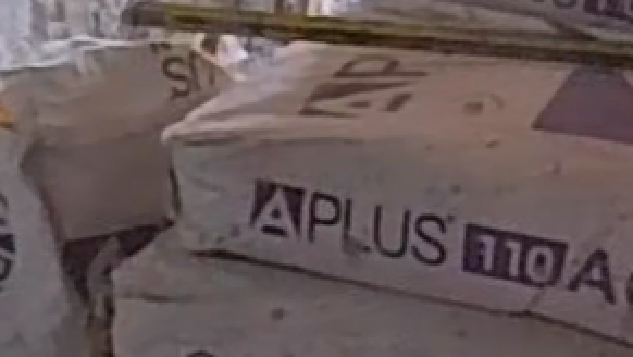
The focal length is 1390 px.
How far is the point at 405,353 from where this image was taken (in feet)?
3.140

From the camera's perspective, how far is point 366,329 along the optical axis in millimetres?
963

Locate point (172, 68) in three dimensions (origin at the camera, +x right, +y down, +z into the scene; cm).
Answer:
(-11.6, -8.9, 115.3)

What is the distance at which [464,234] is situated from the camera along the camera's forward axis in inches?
35.89

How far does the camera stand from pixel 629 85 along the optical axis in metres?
1.021

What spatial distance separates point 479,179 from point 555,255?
0.071 m

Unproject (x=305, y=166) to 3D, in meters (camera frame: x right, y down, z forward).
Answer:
(-0.007, -0.008, 0.954)

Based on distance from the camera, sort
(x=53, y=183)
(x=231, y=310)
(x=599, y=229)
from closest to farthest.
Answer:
1. (x=599, y=229)
2. (x=231, y=310)
3. (x=53, y=183)

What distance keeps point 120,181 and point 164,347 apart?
165 millimetres

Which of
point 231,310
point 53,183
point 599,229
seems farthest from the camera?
point 53,183

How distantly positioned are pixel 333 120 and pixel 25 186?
0.277m

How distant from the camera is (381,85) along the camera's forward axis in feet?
3.479

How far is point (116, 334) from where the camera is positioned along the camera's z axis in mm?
1059

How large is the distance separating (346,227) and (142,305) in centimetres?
18.8

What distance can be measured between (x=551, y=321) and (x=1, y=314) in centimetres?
48.2

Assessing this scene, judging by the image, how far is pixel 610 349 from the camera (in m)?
0.903

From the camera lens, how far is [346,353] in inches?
38.30

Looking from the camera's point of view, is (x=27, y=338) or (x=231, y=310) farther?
(x=27, y=338)

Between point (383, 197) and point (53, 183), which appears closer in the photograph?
point (383, 197)

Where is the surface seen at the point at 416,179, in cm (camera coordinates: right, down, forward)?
(6.6, 0.1, 91.8)

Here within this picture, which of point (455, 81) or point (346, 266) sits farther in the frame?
point (455, 81)

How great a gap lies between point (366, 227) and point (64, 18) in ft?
6.402

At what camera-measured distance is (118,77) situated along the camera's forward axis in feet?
3.705
